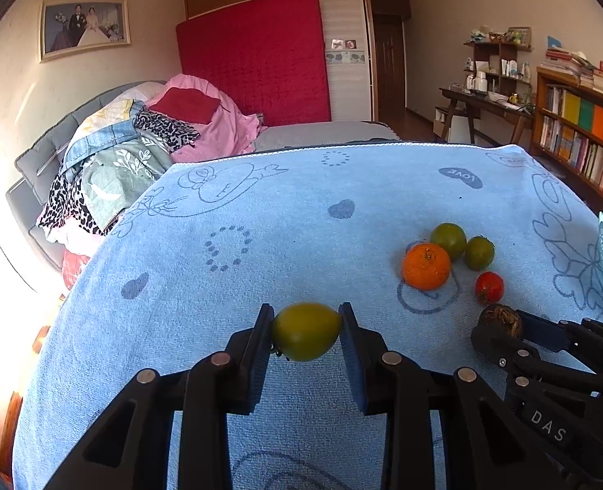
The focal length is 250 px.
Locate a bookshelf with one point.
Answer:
[589, 139]

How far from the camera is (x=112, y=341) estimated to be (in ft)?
0.533

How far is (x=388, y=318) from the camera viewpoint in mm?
171

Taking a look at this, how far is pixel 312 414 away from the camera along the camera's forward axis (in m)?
0.125

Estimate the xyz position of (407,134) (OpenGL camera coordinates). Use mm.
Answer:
(1429, 1512, -3001)

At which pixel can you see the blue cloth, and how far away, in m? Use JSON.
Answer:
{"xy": [267, 221], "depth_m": 0.273}

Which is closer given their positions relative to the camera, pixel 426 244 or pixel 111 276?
pixel 426 244

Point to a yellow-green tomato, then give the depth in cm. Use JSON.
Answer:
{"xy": [307, 332], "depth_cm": 10.1}

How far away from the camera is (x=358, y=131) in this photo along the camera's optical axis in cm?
174.6

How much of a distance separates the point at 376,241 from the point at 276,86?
2.962 meters

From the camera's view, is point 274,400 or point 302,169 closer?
point 274,400

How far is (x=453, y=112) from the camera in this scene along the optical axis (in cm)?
206.1

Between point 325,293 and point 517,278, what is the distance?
0.187 metres

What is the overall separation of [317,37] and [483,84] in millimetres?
1837

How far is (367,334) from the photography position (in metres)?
0.094

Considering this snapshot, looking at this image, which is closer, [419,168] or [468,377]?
[468,377]

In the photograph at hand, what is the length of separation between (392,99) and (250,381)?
5744 millimetres

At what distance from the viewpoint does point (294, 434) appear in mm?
115

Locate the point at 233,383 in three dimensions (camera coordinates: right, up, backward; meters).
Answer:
(-0.022, -0.044, -0.071)

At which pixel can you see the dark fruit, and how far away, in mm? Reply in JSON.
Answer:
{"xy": [501, 320], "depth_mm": 122}

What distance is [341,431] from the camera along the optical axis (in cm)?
11.4
